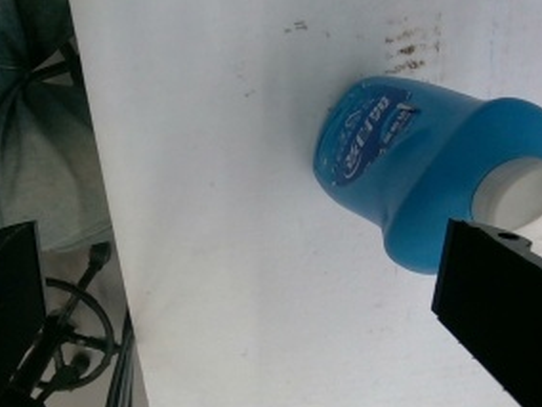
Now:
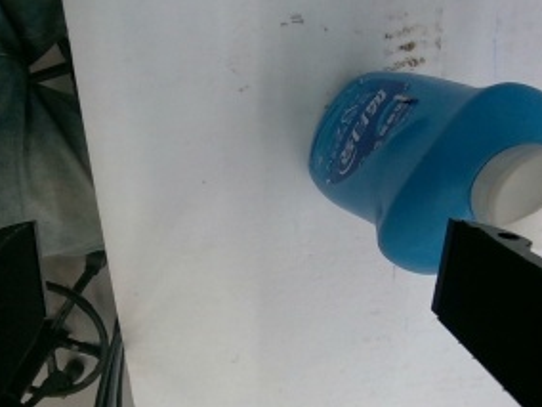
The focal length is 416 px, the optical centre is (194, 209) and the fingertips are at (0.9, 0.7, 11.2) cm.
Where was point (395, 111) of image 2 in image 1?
[399, 119]
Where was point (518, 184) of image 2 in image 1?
[516, 196]
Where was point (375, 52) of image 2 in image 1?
[376, 56]
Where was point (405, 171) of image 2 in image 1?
[410, 179]
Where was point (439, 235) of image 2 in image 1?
[440, 236]
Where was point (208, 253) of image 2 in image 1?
[217, 252]
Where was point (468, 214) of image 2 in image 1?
[468, 218]
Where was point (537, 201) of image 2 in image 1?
[533, 212]
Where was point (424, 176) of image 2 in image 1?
[428, 185]
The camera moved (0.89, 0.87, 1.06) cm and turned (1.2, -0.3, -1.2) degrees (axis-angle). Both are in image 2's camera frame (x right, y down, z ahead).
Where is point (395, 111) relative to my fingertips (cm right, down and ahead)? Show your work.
Match in image 1: (399, 119)
Lens distortion: small
With the camera's turn undone = (399, 119) rotated by (-1.2, 0.3, 1.2) degrees = (403, 132)
Shift in y = 132 − 111 = 21 px
Pixels from centre = 132 − 209 = -77 px
Depth = (focal length × move down − pixels from centre × move ahead) / shift = (416 × 0.87 − (-77) × 1.06) / 21 = (361.92 − (-81.62)) / 21 = 443.54 / 21 = 21.1 cm
Right of the camera = (x − centre x) × depth / focal length = (395 − 194) × 21.1 / 416 = 10.2 cm
Down from the camera = (y − centre y) × depth / focal length = (111 − 209) × 21.1 / 416 = -5.0 cm
Offset = (right, down, depth) − fingertips = (10.2, -5.0, 21.1) − (0.9, 0.7, 11.2) = (9.3, -5.7, 9.9) cm
Would closing now pinch that exact spot? no
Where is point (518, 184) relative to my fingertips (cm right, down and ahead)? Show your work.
Match in image 1: (516, 196)
Lens distortion: small
With the camera's turn undone = (516, 196) rotated by (-1.2, 0.3, 1.2) degrees = (520, 211)
Shift in y = 211 − 184 = 27 px
Pixels from centre = 211 − 209 = 2 px
Depth = (focal length × move down − pixels from centre × move ahead) / shift = (416 × 0.87 − 2 × 1.06) / 27 = (361.92 − 2.12) / 27 = 359.8 / 27 = 13.3 cm
Right of the camera = (x − centre x) × depth / focal length = (518 − 194) × 13.3 / 416 = 10.4 cm
Down from the camera = (y − centre y) × depth / focal length = (184 − 209) × 13.3 / 416 = -0.8 cm
Offset = (right, down, depth) − fingertips = (10.4, -0.8, 13.3) − (0.9, 0.7, 11.2) = (9.5, -1.5, 2.1) cm
Would closing now pinch that exact spot? no
